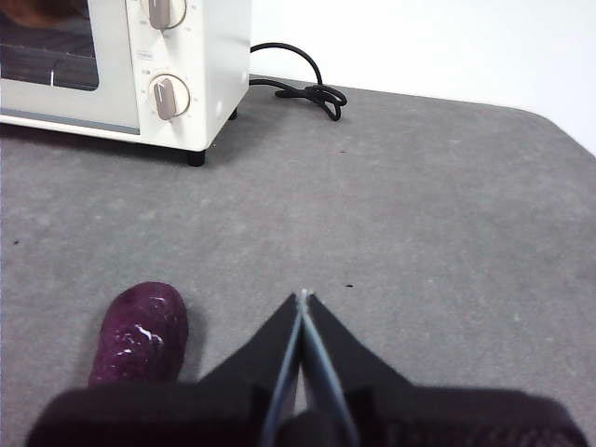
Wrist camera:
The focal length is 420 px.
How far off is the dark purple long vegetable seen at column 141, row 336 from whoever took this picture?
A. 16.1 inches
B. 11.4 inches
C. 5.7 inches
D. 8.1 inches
D. 8.1 inches
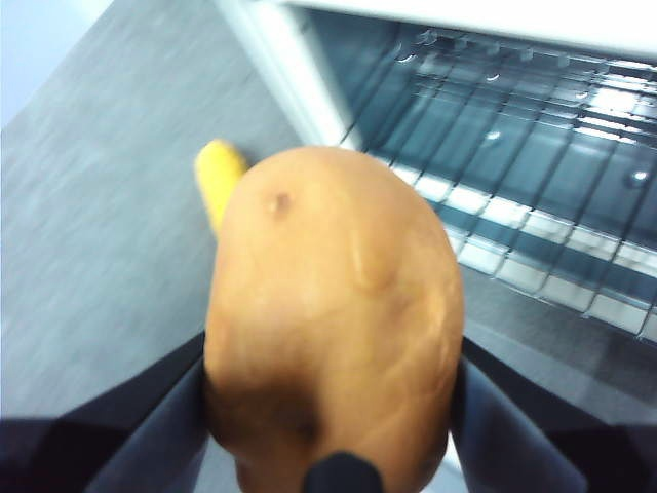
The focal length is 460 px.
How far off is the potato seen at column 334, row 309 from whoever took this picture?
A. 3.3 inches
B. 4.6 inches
A. 3.3 inches
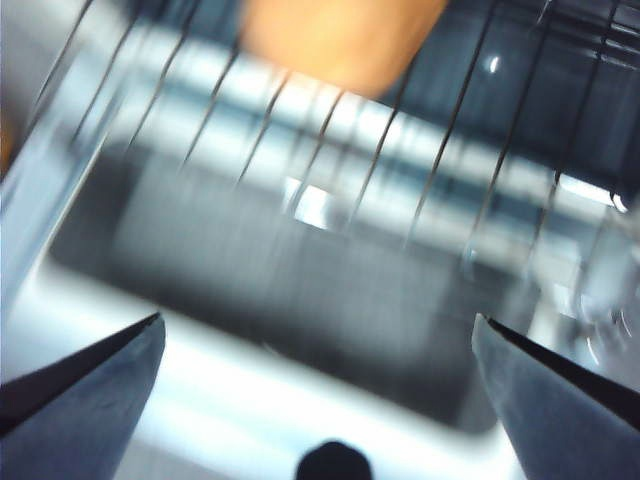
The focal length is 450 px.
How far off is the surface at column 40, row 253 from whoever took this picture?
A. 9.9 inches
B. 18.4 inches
A. 9.9 inches
